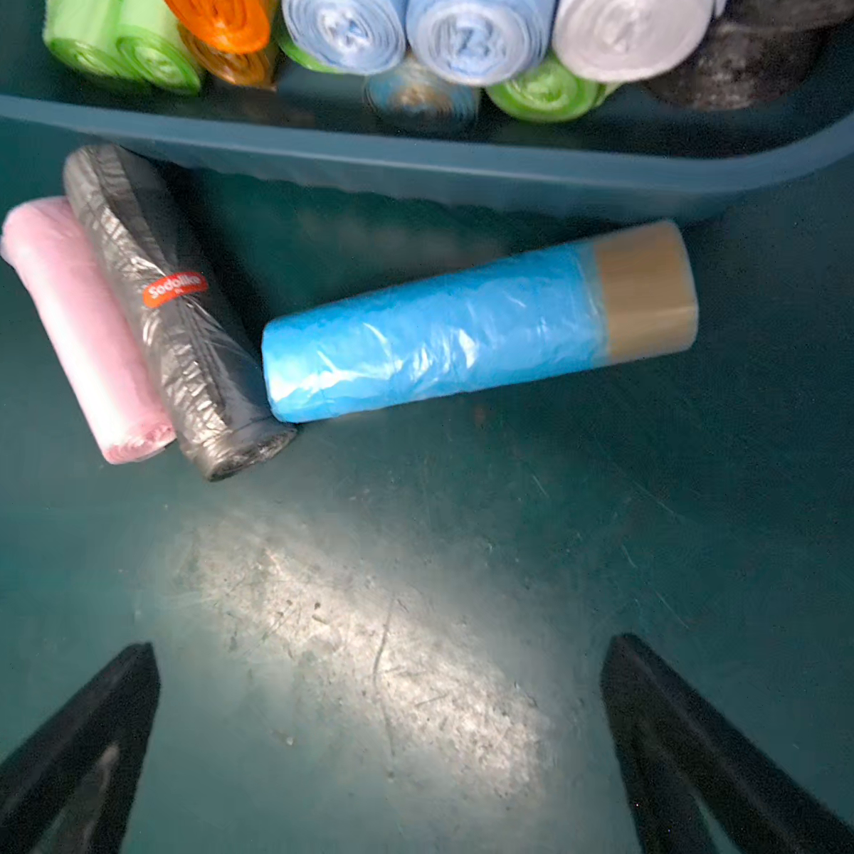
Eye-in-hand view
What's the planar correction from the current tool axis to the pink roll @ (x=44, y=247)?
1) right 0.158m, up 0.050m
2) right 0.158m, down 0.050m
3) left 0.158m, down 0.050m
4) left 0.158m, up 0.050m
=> 4
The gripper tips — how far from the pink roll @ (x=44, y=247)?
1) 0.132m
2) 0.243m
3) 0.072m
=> 2
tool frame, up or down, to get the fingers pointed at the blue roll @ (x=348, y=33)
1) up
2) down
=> 1
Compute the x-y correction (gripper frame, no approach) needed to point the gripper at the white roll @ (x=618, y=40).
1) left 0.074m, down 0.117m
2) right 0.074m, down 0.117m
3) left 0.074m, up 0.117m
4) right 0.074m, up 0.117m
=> 4
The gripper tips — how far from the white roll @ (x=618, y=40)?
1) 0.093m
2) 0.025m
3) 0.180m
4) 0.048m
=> 3
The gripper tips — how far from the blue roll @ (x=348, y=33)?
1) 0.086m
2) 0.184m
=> 2
